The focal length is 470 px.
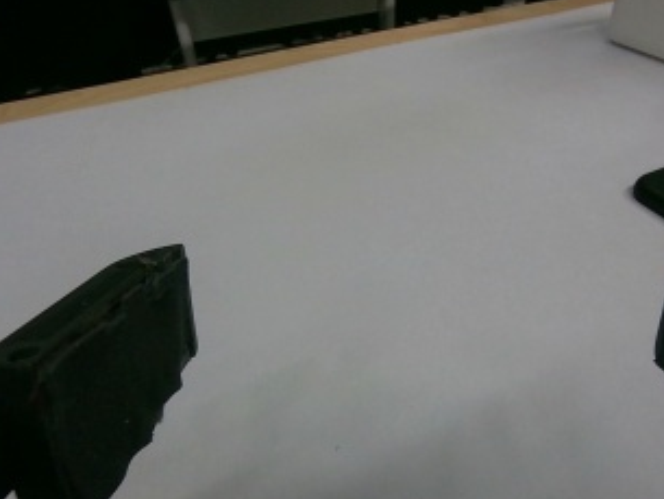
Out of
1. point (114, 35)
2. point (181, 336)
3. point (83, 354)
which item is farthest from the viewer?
point (114, 35)

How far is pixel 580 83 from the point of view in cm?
36.4

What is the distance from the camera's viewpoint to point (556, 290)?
0.20 meters

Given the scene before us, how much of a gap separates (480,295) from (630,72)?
305 millimetres

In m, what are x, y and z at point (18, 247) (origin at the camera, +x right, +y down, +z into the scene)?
(-0.158, -0.001, 0.256)

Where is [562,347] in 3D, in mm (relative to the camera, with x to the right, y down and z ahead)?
(93, 40, 181)

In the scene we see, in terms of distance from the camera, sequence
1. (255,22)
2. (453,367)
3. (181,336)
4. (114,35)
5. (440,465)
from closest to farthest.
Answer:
(181,336), (440,465), (453,367), (114,35), (255,22)

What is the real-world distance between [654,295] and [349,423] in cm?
14.7

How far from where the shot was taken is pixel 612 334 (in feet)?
0.60

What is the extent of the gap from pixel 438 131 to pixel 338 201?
0.333 ft

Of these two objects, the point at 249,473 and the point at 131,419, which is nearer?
the point at 131,419

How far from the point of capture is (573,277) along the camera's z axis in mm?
208

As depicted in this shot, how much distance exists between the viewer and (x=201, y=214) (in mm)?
266

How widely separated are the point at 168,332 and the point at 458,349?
5.16 inches

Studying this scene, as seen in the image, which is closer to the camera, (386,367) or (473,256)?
(386,367)

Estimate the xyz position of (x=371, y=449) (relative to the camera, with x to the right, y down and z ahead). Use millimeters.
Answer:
(14, 68, 159)

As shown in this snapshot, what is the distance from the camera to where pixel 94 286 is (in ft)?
0.26

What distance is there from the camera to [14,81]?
1.74 metres

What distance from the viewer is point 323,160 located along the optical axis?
0.30m

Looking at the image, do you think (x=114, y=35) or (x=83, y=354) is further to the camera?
(x=114, y=35)

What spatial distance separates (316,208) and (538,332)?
5.22 inches

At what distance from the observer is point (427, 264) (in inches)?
8.78

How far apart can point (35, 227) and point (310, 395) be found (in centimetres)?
18.6
